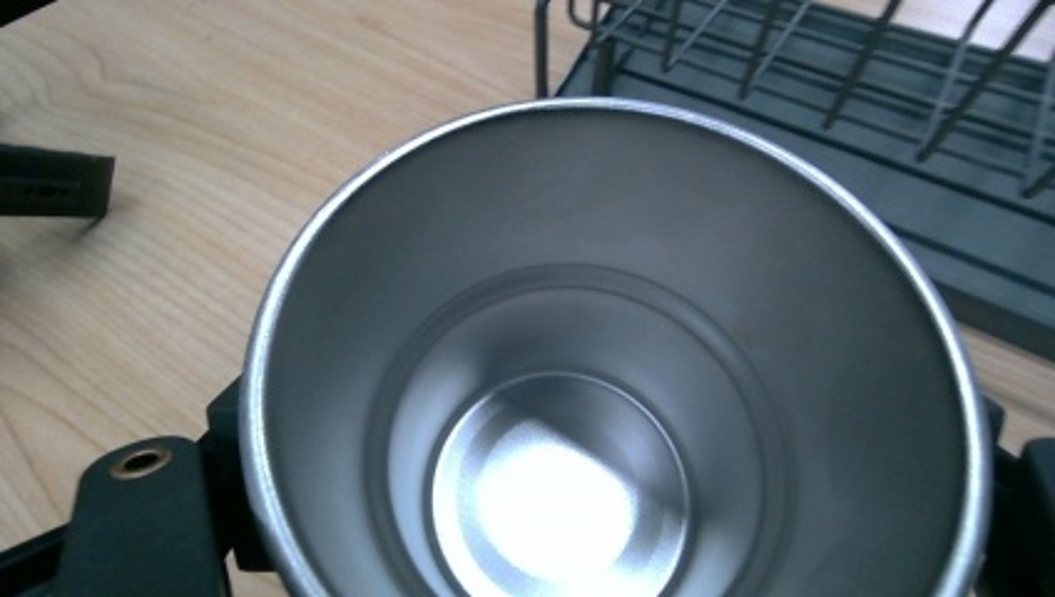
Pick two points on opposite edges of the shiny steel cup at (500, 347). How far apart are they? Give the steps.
True span ≈ 7.0 cm
Endpoints: (250, 347), (961, 347)
Span in the image = 961 - 250 = 711 px
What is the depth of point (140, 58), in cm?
27.5
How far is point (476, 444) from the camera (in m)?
0.126
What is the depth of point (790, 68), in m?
0.203
